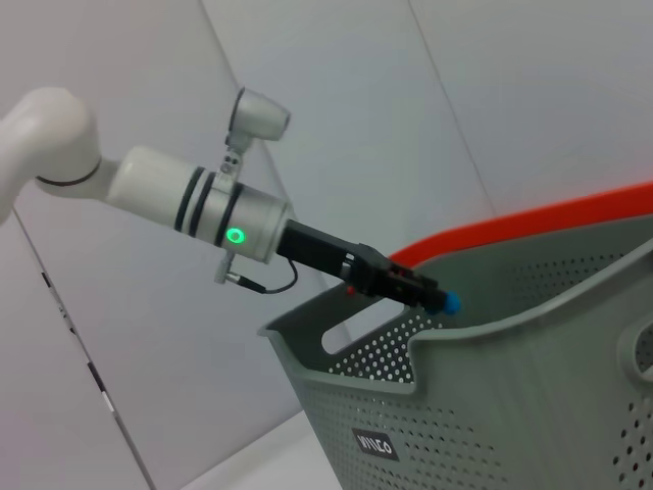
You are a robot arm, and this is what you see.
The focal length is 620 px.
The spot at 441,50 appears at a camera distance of 62 centimeters.
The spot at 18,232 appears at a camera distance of 83 centimeters.
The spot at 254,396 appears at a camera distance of 93 centimeters.
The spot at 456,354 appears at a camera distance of 33 centimeters.
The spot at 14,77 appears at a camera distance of 84 centimeters.
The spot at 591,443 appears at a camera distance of 32 centimeters.
